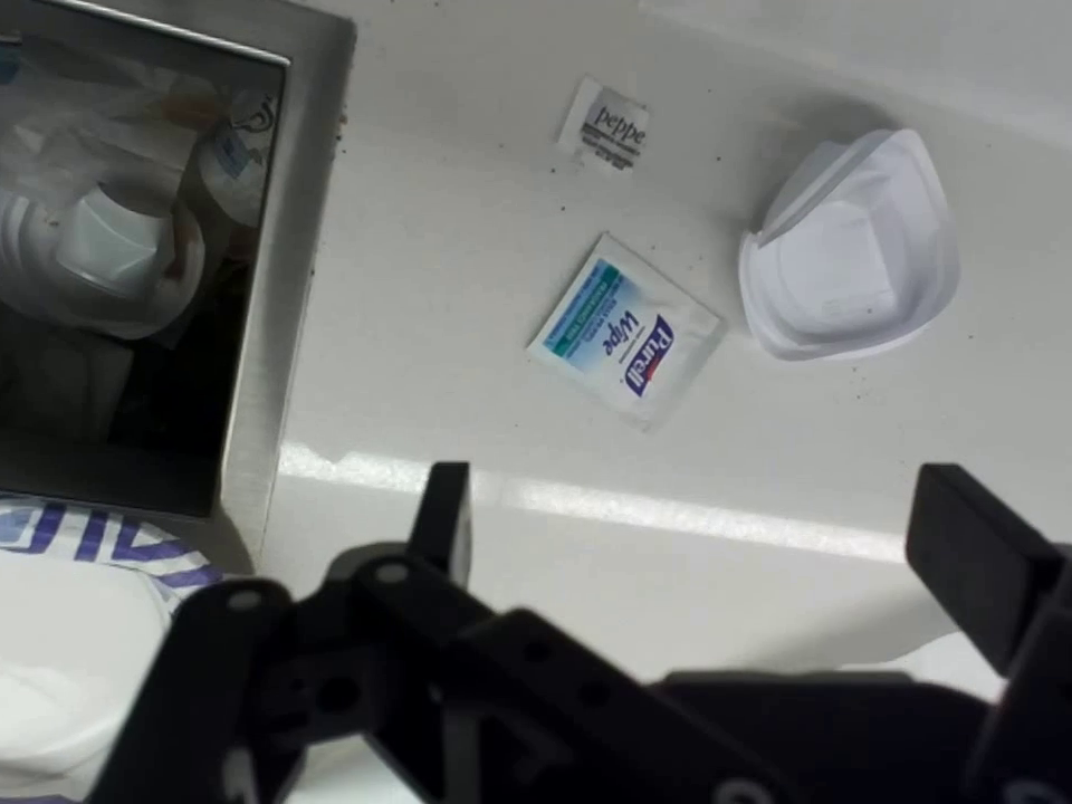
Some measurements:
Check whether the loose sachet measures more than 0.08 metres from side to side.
No.
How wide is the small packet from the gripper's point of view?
0.030 metres.
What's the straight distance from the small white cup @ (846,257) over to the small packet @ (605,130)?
0.099 metres.
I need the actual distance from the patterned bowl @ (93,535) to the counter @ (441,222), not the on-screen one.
0.144 metres.
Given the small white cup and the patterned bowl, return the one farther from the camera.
The small white cup.
